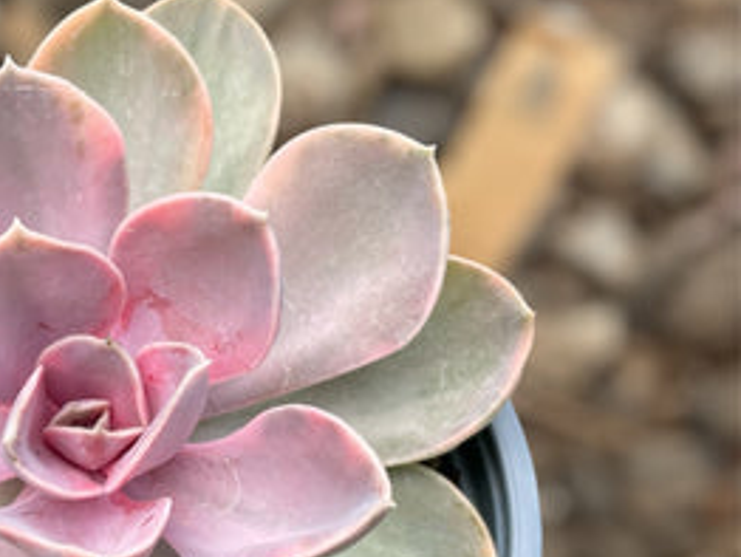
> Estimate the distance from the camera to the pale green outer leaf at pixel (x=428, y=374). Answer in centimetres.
33.7 cm
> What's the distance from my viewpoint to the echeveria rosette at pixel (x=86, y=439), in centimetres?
31.9 cm
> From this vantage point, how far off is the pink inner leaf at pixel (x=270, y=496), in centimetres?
31.9 cm
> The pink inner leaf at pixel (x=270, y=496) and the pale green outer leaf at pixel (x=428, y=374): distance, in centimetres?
3.5 cm
